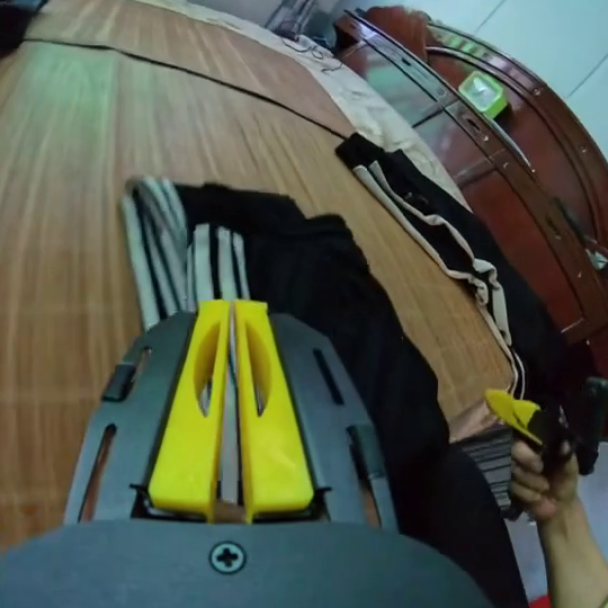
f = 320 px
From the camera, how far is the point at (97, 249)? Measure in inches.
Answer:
The camera's distance to the point at (97, 249) comes out to 8.3 inches.
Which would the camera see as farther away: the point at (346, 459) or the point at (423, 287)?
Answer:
Given the point at (346, 459) and the point at (423, 287), the farther one from the lens is the point at (423, 287).
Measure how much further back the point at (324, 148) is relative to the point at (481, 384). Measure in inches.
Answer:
Measured from the camera, the point at (324, 148) sits behind the point at (481, 384) by 3.9 inches.
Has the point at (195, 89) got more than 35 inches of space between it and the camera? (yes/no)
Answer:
no
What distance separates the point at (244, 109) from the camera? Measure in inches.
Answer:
The camera's distance to the point at (244, 109) comes out to 19.7 inches.
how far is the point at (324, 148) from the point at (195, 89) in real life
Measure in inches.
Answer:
A straight line from the point at (195, 89) to the point at (324, 148) would be 11.0 inches long.
